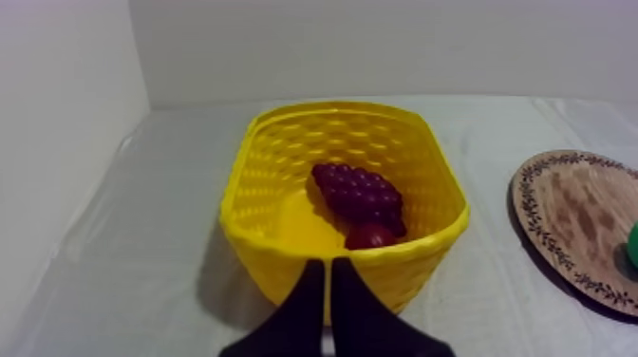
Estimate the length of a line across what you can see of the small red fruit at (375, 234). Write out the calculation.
Physical span ≈ 4.1 cm
Edge pixels: (347, 237), (391, 233)
Span in pixels = sqrt((391 - 347)^2 + (237 - 233)^2) = 44 px
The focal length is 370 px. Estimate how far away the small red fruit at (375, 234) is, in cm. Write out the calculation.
Distance from the camera = focal length * physical span / span in pixels = 370 * 4.1 / 44 = 34.5 cm
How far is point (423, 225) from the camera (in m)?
0.323
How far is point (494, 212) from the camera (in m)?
0.381
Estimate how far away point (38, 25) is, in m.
0.351
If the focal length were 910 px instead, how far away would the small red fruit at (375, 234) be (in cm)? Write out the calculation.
Distance from the camera = focal length * physical span / span in pixels = 910 * 4.1 / 44 = 84.8 cm
